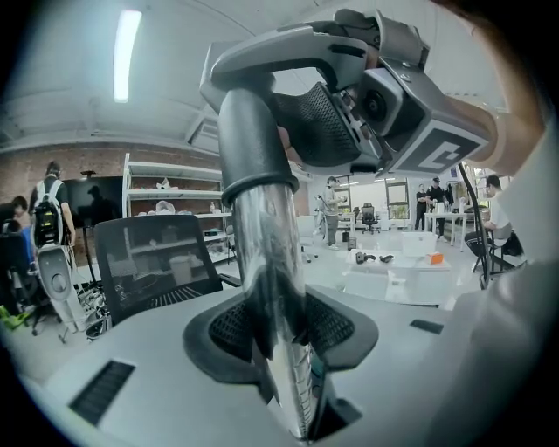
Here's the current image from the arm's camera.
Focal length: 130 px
When the point at (188, 142) and the point at (371, 228) are compared by camera distance, the farther is the point at (371, 228).
The distance from the point at (188, 142) to the point at (184, 274) is 3.27 metres.
In the real scene, the point at (390, 193) and the point at (161, 196) are separated by 7.99 metres, point to point.
Of the point at (390, 193) and the point at (368, 287), the one nearer the lens is the point at (368, 287).
